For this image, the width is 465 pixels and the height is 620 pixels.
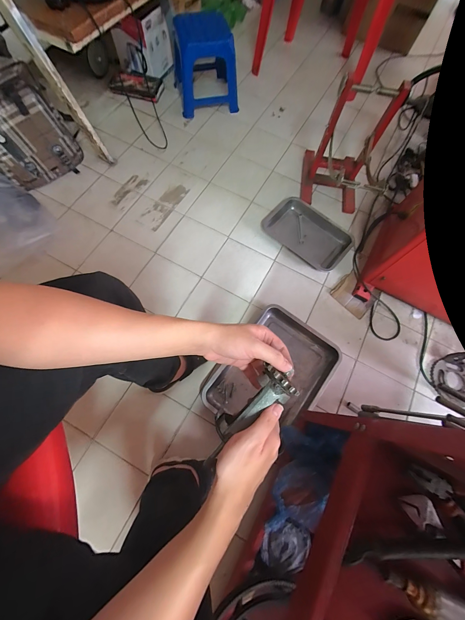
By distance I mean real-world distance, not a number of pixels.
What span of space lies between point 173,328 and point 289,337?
0.592m

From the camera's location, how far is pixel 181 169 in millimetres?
1027

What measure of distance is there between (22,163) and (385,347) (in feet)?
4.540

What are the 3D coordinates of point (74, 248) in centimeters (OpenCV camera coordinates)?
(-55.6, -21.4, 86.9)

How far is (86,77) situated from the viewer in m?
1.130

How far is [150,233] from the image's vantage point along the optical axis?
0.936 meters

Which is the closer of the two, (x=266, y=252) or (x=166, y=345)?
(x=166, y=345)

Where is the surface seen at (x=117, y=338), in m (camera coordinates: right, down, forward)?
(-0.131, 0.032, 0.280)

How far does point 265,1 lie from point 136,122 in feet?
2.421

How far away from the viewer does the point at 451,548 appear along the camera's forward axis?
1.125 ft

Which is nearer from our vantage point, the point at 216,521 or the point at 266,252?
the point at 216,521

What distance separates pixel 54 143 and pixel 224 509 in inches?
46.73

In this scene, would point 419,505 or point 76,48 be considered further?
point 76,48

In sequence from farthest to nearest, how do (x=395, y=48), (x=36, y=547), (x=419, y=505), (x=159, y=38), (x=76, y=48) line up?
(x=395, y=48) → (x=159, y=38) → (x=76, y=48) → (x=419, y=505) → (x=36, y=547)

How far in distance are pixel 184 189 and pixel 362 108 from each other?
0.901m

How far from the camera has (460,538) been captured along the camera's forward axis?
0.352m

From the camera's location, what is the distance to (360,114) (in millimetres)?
1144

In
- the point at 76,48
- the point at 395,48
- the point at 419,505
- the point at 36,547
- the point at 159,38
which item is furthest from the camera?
the point at 395,48

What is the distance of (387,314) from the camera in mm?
848

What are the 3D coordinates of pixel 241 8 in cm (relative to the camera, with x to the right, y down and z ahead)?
(4.8, -154.1, 126.9)

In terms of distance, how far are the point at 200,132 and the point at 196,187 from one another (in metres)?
0.299

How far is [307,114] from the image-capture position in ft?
3.641

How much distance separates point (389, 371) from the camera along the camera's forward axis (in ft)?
2.585
